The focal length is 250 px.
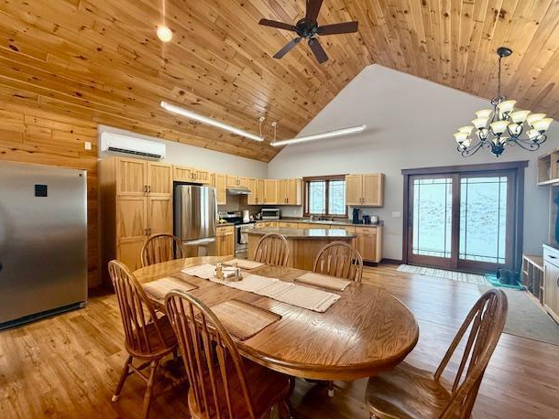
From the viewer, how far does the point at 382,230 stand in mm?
5707

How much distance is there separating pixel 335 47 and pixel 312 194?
3.75 m

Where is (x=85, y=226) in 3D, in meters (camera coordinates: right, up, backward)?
(-2.52, -0.22, -3.25)

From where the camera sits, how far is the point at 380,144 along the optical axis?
579 cm

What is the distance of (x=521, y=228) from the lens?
4412 mm

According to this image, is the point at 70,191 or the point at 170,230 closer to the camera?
the point at 70,191

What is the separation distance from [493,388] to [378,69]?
226 inches

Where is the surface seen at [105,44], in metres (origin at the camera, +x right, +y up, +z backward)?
(-2.06, 1.96, -2.93)

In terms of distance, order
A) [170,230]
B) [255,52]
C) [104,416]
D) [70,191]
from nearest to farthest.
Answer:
[104,416], [70,191], [255,52], [170,230]

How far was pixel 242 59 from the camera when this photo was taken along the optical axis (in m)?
3.77

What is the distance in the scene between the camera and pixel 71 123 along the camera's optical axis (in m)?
3.75

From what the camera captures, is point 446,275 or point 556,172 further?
point 446,275

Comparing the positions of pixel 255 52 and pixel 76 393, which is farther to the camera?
pixel 255 52

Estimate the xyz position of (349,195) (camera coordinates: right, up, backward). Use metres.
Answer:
(1.71, 0.35, -6.00)

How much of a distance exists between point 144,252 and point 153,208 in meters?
1.79

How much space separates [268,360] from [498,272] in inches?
206

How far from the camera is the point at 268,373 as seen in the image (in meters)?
1.39

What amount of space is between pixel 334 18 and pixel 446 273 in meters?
4.82

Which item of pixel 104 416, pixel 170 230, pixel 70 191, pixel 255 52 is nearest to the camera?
pixel 104 416

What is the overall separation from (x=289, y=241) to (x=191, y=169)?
2542mm

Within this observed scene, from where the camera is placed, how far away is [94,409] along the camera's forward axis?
1720 mm

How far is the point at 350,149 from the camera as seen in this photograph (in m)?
6.23

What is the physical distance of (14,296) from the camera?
2755 millimetres
